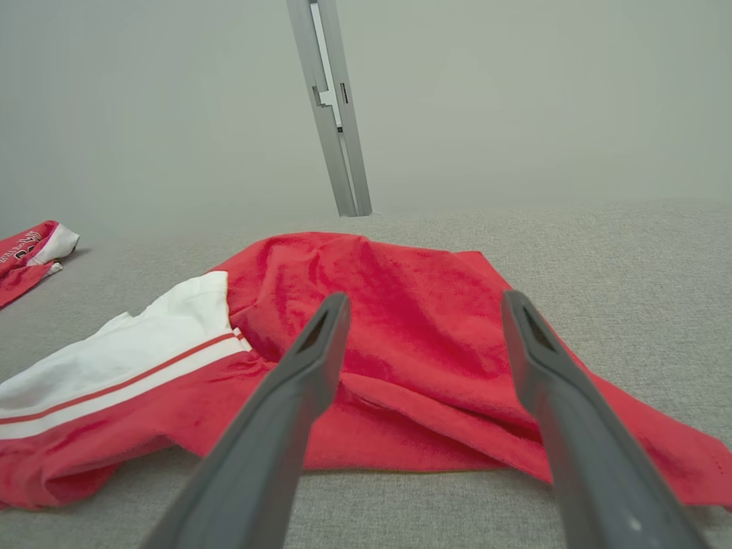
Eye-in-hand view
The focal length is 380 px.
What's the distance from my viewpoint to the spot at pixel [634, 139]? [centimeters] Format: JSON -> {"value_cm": 64.5}
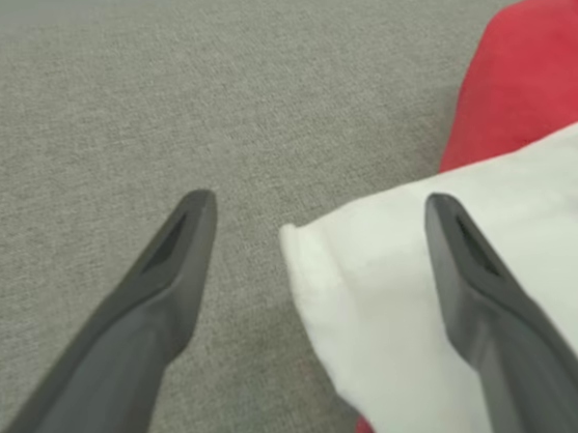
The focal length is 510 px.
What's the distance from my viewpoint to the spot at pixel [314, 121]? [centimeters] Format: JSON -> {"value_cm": 20.9}
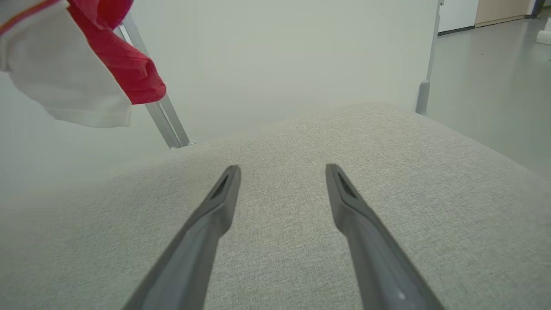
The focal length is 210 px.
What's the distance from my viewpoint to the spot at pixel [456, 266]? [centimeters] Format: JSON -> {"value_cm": 16.5}
